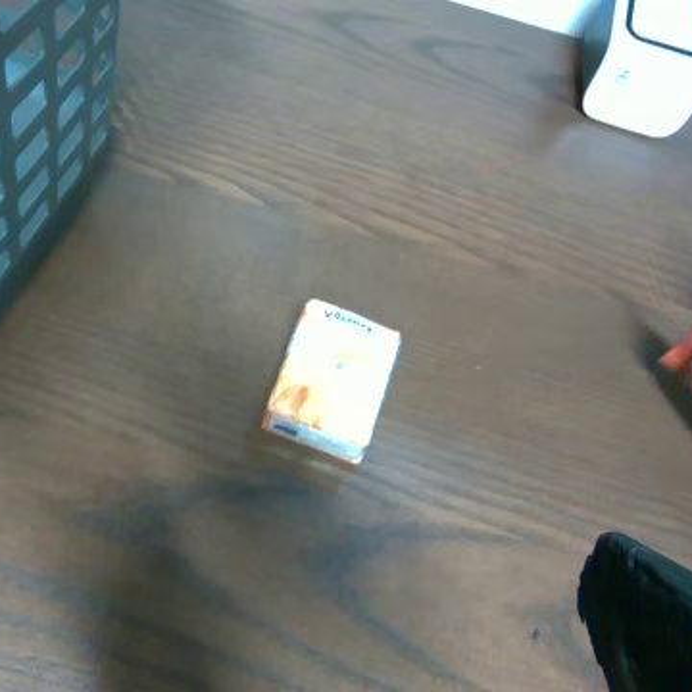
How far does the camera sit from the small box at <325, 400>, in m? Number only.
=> 0.304
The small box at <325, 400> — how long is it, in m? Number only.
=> 0.074
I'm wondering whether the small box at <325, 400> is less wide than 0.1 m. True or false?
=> true
